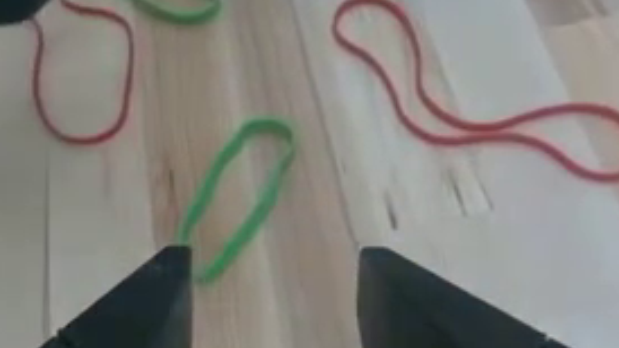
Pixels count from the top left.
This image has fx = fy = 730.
3D distance between the spot at (579, 1) and the spot at (412, 308) - 28 centimetres
the spot at (412, 308)/the spot at (93, 82) farther from lens - The spot at (93, 82)
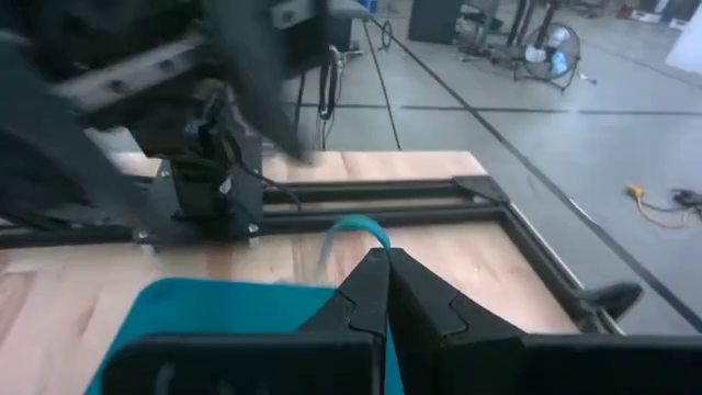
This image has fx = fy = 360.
3D distance between the spot at (22, 255) and the spot at (75, 221) - 6 centimetres
the spot at (529, 94)/the spot at (426, 240) farther from lens - The spot at (529, 94)
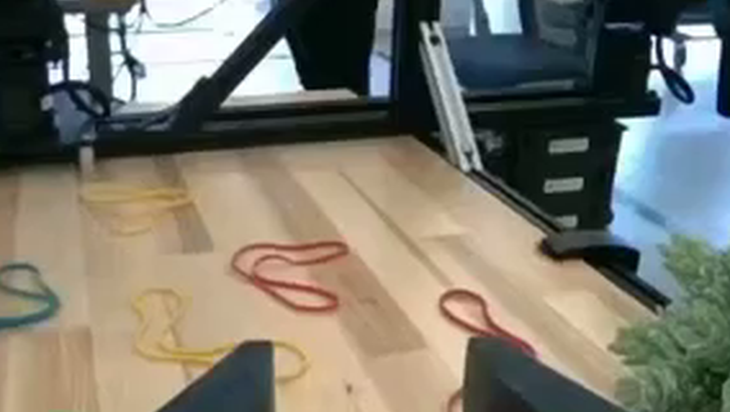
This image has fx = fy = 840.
3D distance between the spot at (551, 279) and the spot at (669, 328) - 26 centimetres
the spot at (669, 328)/the spot at (551, 279) farther from lens - The spot at (551, 279)
